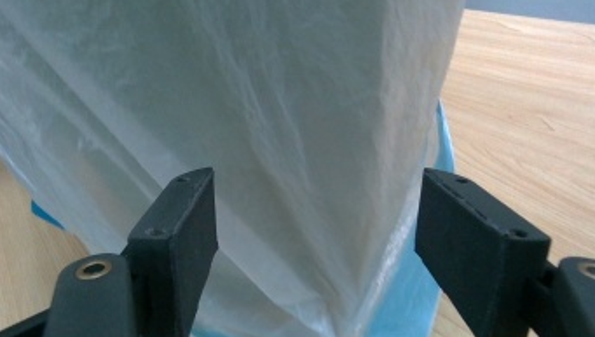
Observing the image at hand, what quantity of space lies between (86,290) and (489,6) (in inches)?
77.62

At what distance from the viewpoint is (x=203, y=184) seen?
0.295 feet

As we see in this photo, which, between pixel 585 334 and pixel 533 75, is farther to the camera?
pixel 533 75

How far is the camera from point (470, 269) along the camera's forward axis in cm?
8.1

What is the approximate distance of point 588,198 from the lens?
227 millimetres

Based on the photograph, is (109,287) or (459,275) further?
(459,275)

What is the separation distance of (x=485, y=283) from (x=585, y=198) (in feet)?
0.66

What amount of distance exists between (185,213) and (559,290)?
68 millimetres

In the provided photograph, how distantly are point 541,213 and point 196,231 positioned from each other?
0.706 feet

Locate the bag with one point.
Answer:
[307, 208]

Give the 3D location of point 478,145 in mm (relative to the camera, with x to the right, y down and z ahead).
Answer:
(131, -16, 279)

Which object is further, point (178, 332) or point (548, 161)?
point (548, 161)

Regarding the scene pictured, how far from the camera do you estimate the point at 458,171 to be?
260 millimetres

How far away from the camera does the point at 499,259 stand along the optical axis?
0.07 m

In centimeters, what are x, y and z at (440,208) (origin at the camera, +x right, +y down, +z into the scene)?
(3.4, 1.0, 9.3)

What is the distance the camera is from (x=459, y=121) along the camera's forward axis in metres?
0.30

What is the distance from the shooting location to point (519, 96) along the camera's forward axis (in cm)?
32.2

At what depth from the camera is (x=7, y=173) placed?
13.21 inches
